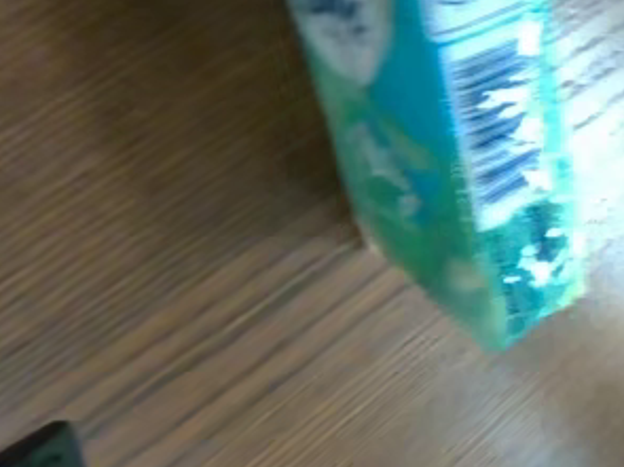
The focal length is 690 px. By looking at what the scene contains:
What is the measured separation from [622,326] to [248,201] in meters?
0.144

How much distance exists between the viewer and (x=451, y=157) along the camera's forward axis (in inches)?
4.10

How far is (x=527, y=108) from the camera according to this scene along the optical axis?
0.104 m

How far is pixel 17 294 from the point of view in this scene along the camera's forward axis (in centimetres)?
13.9

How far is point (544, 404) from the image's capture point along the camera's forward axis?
0.219m

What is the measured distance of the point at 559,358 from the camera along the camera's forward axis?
0.702 feet

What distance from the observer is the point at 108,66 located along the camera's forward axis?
0.129m

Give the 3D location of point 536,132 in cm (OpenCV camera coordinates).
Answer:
(3.6, -1.6, 10.6)

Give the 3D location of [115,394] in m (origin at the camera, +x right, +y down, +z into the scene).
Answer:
(-0.041, 0.034, 0.155)

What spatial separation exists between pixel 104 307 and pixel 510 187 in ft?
0.282

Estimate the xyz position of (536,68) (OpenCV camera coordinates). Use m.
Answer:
(0.035, -0.025, 0.102)

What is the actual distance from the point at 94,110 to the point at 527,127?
78 millimetres

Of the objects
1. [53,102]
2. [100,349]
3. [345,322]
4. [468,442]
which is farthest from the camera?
[468,442]

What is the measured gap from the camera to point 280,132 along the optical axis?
14.7 cm

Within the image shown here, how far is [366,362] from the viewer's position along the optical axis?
180 millimetres

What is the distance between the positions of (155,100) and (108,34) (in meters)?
0.014

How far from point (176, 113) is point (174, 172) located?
0.012 metres

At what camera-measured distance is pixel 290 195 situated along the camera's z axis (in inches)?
6.04

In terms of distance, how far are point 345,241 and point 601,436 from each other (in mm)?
143

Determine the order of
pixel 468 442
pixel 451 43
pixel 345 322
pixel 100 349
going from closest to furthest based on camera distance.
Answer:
pixel 451 43
pixel 100 349
pixel 345 322
pixel 468 442

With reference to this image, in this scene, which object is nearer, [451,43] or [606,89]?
[451,43]

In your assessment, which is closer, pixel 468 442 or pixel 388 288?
pixel 388 288
